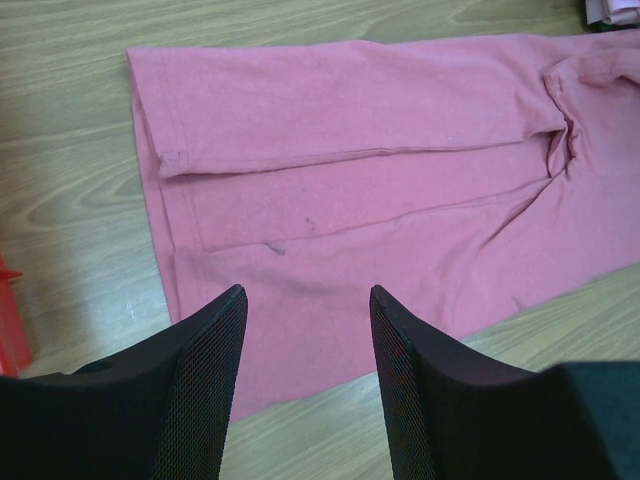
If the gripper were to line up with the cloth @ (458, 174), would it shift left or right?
right
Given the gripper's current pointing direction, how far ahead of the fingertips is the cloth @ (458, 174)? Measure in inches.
7.7
